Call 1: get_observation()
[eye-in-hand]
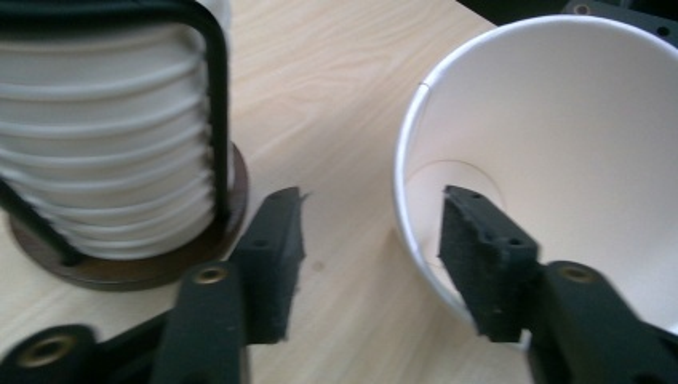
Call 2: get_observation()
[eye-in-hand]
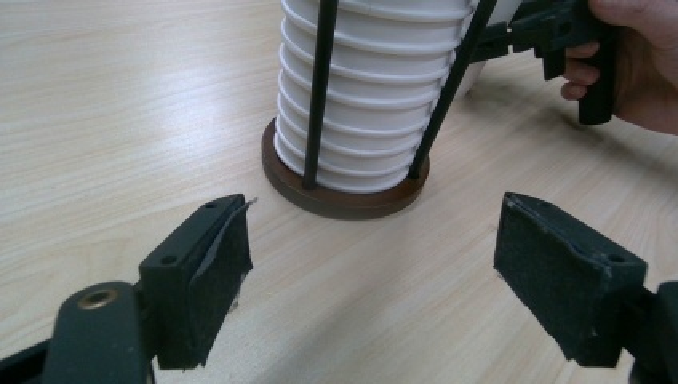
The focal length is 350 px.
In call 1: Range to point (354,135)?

Roughly 25.1 cm

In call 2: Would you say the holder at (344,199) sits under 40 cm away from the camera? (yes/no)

Yes

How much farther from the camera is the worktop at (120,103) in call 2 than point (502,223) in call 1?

15.8 cm

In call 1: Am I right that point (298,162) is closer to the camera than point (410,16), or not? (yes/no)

Yes

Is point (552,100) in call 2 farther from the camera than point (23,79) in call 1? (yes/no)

Yes

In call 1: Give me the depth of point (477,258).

Roughly 8.1 cm

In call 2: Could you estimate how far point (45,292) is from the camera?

Roughly 14.3 cm

